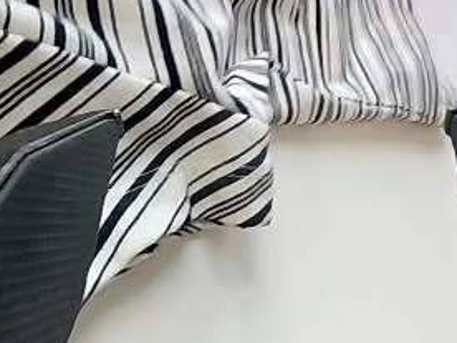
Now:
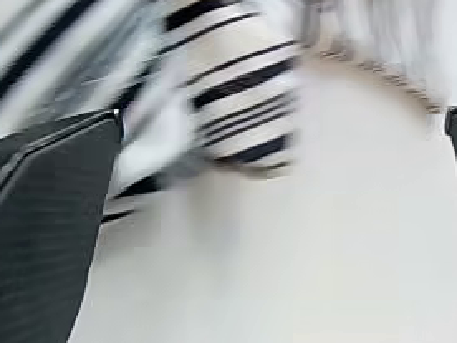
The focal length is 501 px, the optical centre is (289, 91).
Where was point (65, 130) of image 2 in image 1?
on the gripper
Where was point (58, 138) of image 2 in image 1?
on the gripper
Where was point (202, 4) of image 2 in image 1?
moved
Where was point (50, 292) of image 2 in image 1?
on the gripper
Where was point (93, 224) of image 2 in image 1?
on the gripper
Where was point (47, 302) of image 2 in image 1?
on the gripper
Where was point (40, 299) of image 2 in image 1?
on the gripper
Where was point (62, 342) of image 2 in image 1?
on the gripper
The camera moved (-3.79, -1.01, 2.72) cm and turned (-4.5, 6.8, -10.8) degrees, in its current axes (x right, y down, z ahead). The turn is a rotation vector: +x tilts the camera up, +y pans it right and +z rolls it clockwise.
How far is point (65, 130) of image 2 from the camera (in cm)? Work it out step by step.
Same point in image 1: it moves with the camera, so can't triangulate
Depth: about 8.0 cm
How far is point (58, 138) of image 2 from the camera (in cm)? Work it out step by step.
Same point in image 1: it moves with the camera, so can't triangulate
Depth: about 7.6 cm
